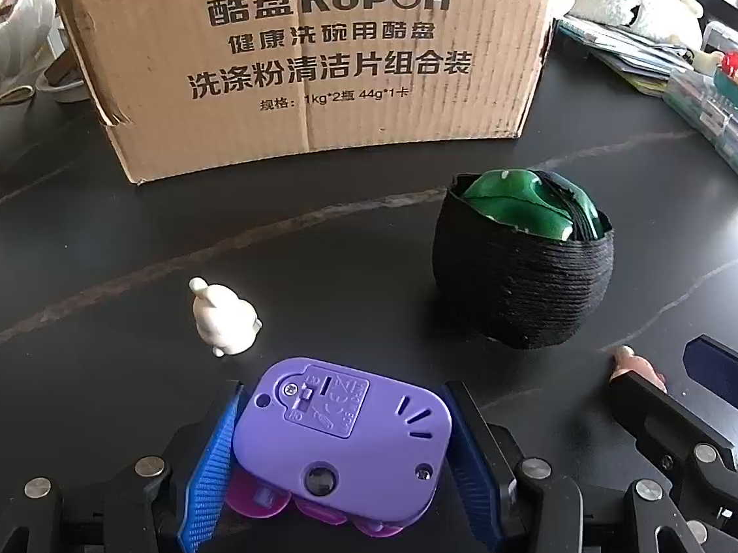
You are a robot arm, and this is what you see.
If the robot grabbed the cream figurine at (226,321) when it meant to grab the purple plastic toy at (342,439), did it err to the left or right?
(A) left
(B) right
-> A
Turn the picture a quarter turn counterclockwise: would the purple plastic toy at (342,439) be below or above the cream figurine at (226,321)?
(A) above
(B) below
-> A
